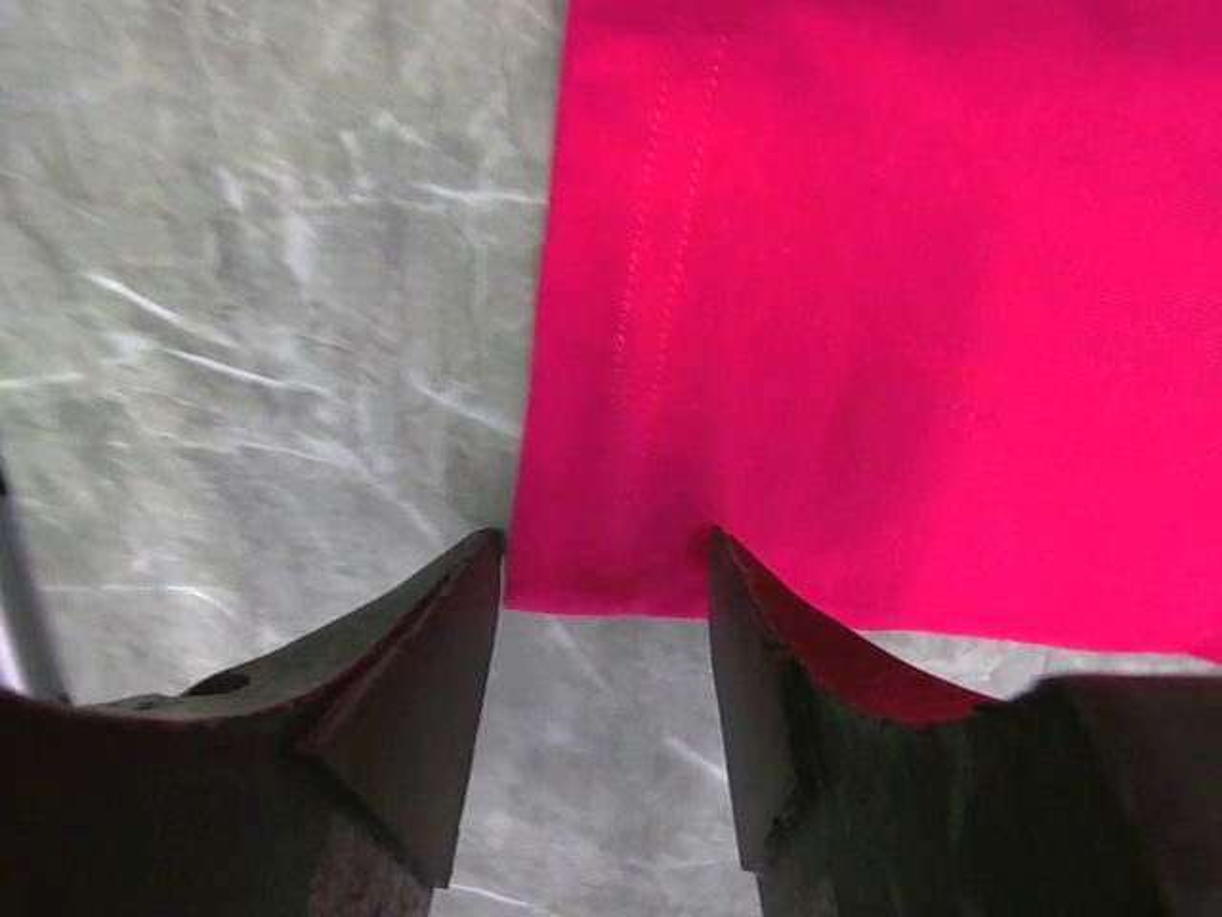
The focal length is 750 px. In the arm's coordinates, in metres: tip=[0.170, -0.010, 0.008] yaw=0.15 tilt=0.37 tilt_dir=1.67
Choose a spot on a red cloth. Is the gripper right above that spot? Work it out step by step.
Red cloth: pixel (881, 297)
Where the gripper would land: (599, 541)
Error right in the image ≈ 0.048 m
Error up in the image ≈ 0.050 m
Image right, in the arm's axes = (cos(yaw), sin(yaw)) = (cos(0.15), sin(0.15)) = (0.989, 0.149)
Image up, in the arm's axes = (-sin(yaw), cos(yaw)) = (-0.149, 0.989)
Move = error right × image right + error up × image up = 0.048 × (0.989, 0.149) + 0.050 × (-0.149, 0.989) = (0.040, 0.057) m
New position = tip + move = (0.170, -0.010) + (0.040, 0.057) = (0.210, 0.047) m
Length of the move = √(0.040² + 0.057²) = 0.070 m
Lined up (within 0.02 m)? 0.070 ≥ 0.02, so no
